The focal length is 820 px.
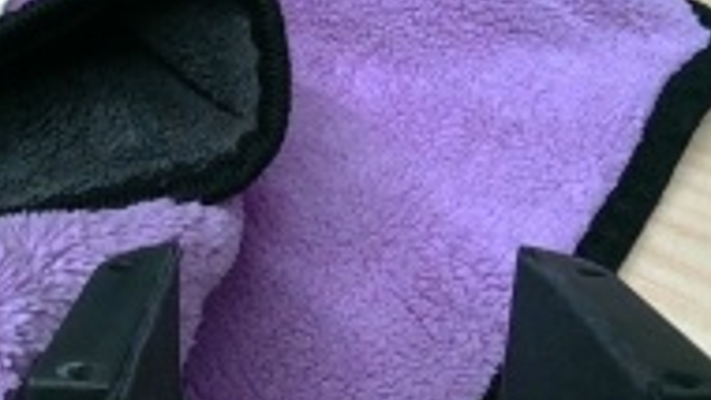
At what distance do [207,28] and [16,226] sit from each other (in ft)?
0.146

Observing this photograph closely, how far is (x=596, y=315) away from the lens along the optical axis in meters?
0.083

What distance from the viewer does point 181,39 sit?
0.125 metres

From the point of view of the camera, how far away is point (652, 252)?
161 millimetres

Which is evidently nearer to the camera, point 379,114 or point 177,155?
point 177,155

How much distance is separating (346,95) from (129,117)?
0.240ft

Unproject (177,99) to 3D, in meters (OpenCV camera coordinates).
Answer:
(-0.027, -0.015, 0.121)

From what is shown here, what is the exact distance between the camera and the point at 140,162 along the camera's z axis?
11.2 centimetres

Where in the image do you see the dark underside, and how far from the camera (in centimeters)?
(91, 95), 12.1 centimeters

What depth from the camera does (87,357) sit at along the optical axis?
71 mm

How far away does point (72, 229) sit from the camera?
0.322ft

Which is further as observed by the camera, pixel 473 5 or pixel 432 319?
pixel 473 5

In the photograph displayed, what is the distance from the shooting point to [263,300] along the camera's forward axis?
5.96 inches

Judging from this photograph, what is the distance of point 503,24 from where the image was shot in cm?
18.9

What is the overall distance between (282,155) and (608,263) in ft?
0.222

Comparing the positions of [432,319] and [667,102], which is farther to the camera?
[667,102]

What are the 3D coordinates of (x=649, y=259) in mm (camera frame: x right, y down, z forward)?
(55, 12, 160)
